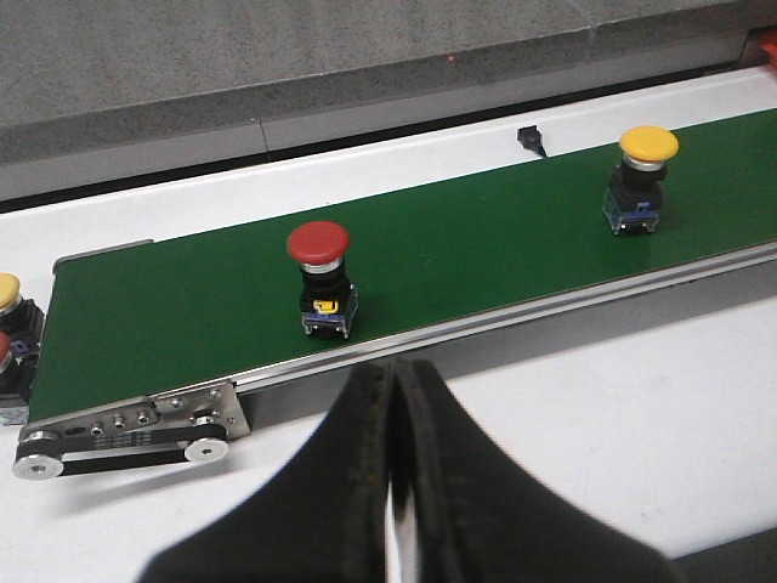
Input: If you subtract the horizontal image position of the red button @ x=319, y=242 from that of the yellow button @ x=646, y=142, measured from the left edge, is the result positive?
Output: yes
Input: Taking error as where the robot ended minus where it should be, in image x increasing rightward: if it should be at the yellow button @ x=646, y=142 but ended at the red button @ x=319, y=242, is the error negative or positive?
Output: negative
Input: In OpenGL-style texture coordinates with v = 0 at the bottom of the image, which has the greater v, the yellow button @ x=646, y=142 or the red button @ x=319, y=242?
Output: the yellow button
